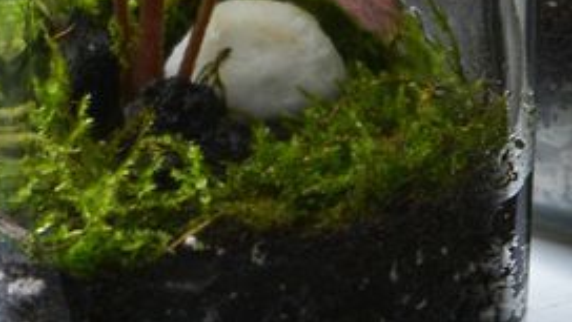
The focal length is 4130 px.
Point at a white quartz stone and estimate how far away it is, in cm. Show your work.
Location: (266, 57)
Edges: (181, 41), (343, 78)
Span in the image = √((343 - 181)² + (78 - 41)²) = 166 px
Physical span ≈ 2.8 cm
Distance from the camera = focal length · physical span / span in the image = 4130 · 2.8 / 166 = 69.7 cm
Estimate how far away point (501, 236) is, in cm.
71.1
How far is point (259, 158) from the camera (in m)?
0.68
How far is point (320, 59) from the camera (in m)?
0.69
